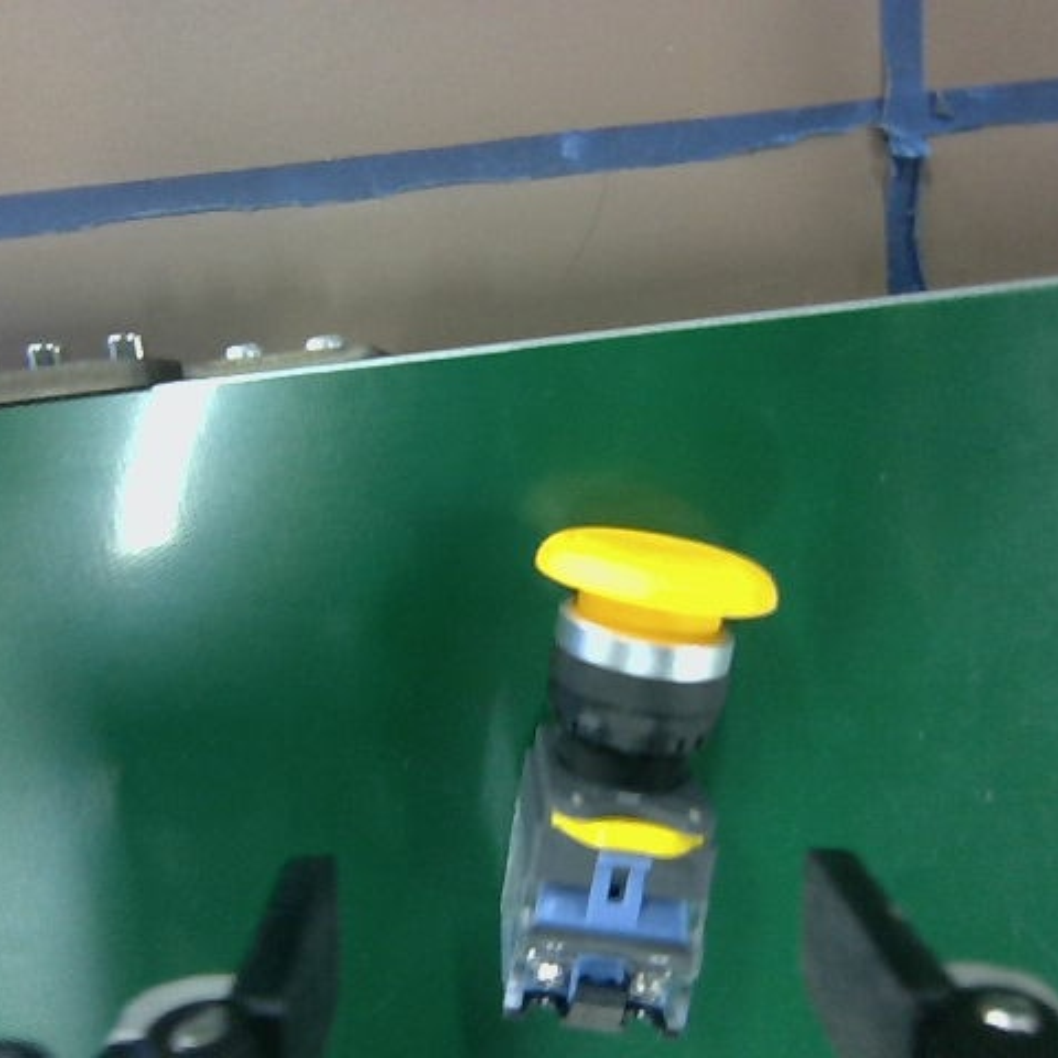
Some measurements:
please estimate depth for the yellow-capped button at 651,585 Looks like 17.6 cm.
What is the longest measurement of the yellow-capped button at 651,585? Around 4.2 cm long.
